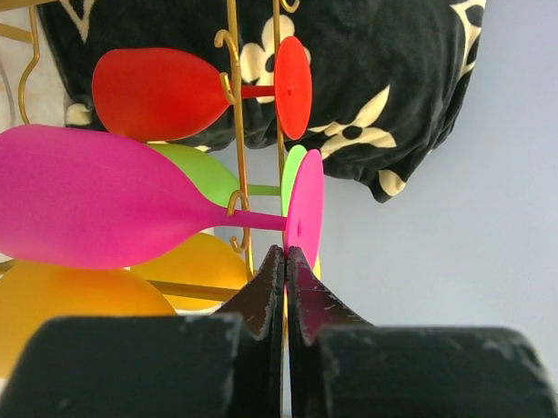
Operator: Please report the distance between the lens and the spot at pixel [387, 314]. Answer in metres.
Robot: 0.788 metres.
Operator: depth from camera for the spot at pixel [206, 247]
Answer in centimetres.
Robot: 34.6 centimetres.
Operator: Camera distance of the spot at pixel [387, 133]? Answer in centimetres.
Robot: 57.7 centimetres.
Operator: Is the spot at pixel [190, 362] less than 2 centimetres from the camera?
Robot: No.
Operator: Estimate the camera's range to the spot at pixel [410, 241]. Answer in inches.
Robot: 28.8 inches.
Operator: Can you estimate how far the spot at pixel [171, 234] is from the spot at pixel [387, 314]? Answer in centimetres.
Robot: 71.2 centimetres.
